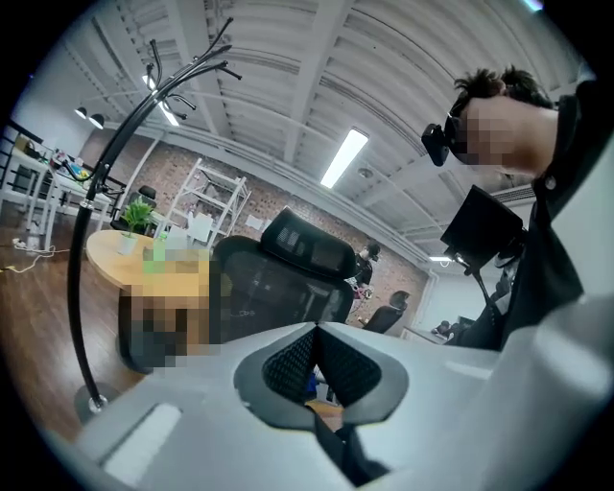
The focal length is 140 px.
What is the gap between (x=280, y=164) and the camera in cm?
237.7

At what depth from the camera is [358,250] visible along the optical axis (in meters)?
3.237

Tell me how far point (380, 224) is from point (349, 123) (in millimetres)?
2074

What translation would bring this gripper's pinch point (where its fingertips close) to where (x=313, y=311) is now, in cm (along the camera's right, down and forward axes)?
(0.0, 15.6, 35.4)

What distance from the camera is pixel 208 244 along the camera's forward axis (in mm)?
1933

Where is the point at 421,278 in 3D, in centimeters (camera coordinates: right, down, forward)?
(342.3, 91.9, 381.1)

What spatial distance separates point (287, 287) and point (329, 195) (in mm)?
2604

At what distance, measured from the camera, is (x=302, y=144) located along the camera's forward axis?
2.157 metres

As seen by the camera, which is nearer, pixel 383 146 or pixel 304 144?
pixel 383 146

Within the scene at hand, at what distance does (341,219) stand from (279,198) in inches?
54.34

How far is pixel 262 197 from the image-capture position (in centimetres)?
273.8

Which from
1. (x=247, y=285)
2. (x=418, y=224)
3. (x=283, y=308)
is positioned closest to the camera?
(x=247, y=285)

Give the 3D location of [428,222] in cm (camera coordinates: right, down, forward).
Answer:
(238.6, -54.9, 245.7)

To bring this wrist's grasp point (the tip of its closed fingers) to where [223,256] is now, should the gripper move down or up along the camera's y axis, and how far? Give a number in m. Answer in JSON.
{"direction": "up", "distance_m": 0.035}

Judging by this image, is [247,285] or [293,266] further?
[293,266]

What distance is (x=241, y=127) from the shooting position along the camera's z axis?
7.064ft

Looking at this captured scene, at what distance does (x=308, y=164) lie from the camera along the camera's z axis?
262.5 cm

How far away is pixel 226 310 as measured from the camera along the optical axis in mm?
314

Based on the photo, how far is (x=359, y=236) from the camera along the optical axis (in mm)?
3251

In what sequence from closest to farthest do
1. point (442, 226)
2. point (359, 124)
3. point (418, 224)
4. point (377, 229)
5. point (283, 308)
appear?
1. point (283, 308)
2. point (359, 124)
3. point (442, 226)
4. point (418, 224)
5. point (377, 229)

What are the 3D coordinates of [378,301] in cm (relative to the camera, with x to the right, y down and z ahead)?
(171.5, 134.2, 337.8)

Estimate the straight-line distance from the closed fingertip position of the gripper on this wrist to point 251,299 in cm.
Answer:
30.7

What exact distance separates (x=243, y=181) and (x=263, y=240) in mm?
2244

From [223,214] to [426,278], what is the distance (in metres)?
5.583

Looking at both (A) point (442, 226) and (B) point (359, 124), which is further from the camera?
(A) point (442, 226)

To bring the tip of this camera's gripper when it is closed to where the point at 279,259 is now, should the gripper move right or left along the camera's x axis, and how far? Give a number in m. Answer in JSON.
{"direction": "left", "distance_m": 0.097}

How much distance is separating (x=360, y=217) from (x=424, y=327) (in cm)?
371.4
